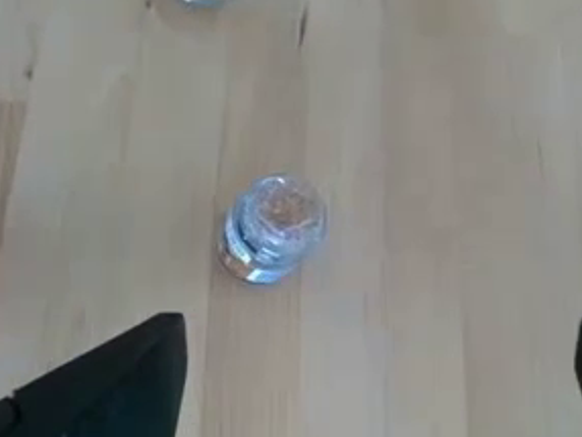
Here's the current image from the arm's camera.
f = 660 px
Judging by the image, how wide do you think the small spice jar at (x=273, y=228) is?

~0.038 metres

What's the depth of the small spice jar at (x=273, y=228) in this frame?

~0.281 metres

